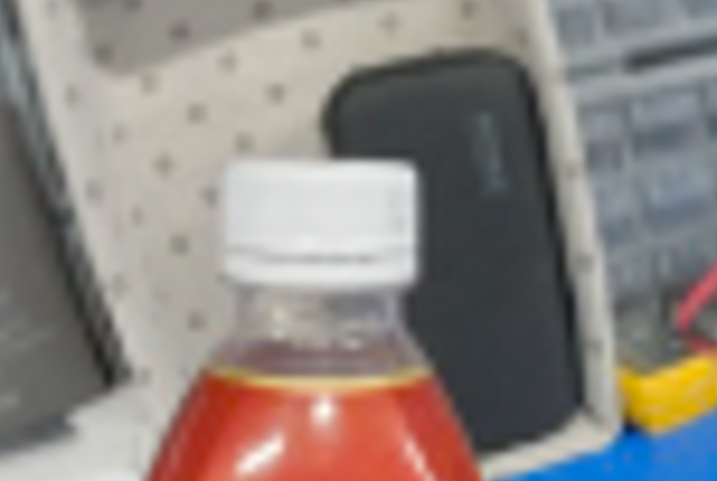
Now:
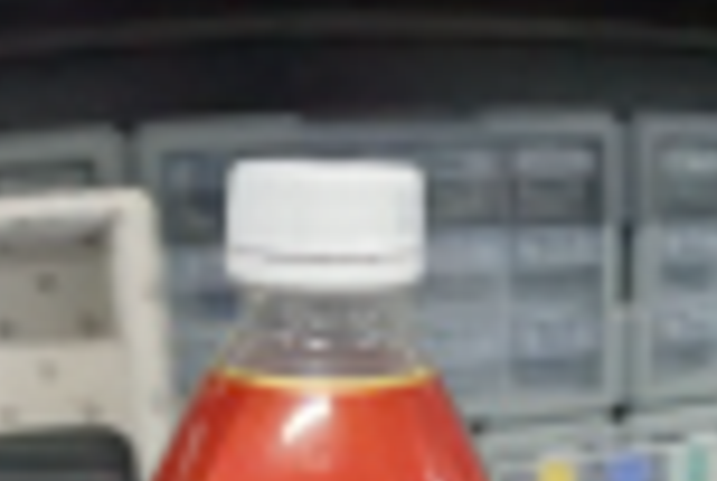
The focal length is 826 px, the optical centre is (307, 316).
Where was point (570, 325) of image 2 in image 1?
out of view
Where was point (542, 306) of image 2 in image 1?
out of view
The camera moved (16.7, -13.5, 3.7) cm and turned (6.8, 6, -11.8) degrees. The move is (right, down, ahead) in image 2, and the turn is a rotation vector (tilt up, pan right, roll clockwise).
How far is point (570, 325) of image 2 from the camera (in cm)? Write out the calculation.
Match in image 1: out of view, so can't triangulate
Depth by eye ≈ 48.1 cm
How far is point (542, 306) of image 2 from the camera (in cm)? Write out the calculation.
Match in image 1: out of view, so can't triangulate
Depth by eye ≈ 47.8 cm
